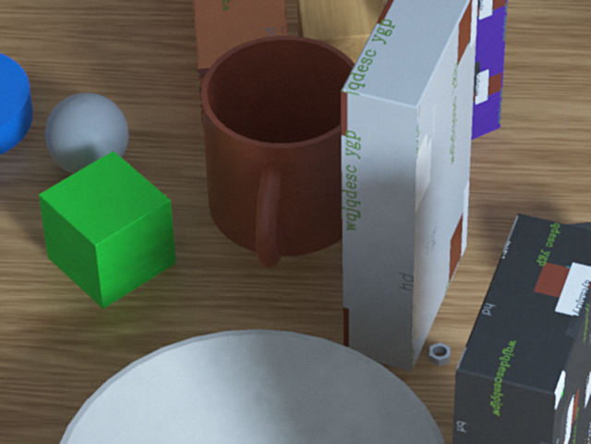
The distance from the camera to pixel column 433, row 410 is 110.4 centimeters.
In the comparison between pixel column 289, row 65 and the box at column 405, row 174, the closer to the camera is the box at column 405, row 174.
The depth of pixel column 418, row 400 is 104.2 centimeters.
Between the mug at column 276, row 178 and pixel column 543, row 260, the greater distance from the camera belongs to the mug at column 276, row 178.
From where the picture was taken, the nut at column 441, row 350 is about 112.7 centimeters away.
